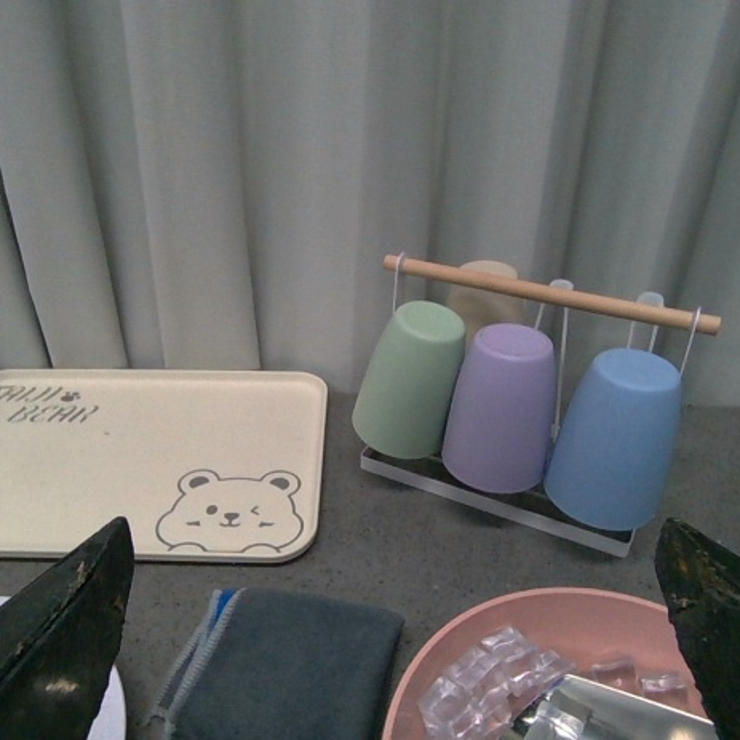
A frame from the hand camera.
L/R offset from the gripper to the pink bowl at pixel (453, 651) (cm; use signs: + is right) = +5.1
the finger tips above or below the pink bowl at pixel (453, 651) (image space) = above
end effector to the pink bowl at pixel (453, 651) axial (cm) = 12.8
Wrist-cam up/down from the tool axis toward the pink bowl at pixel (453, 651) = down
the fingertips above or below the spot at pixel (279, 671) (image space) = above
